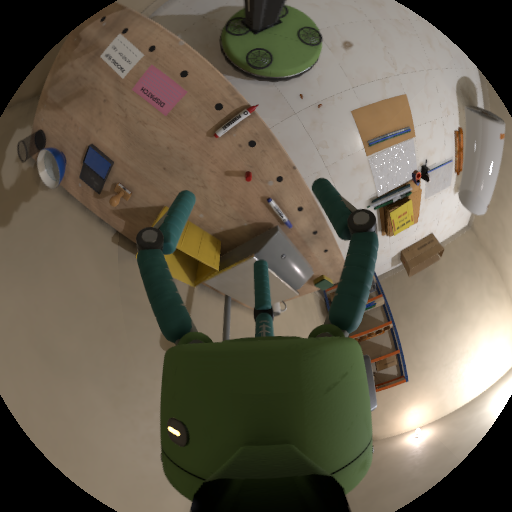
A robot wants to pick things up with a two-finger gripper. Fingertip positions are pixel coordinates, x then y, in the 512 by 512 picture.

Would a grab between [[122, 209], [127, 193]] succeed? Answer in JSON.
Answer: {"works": false, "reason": "slips"}

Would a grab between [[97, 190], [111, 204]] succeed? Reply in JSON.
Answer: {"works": false, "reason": "misses"}

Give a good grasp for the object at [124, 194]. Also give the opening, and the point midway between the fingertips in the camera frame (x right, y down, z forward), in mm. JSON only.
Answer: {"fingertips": [[110, 193], [124, 202]], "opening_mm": 54, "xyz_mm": [-398, -167, 374]}

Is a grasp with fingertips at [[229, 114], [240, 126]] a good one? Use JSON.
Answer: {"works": true}

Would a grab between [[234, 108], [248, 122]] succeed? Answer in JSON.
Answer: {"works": true}

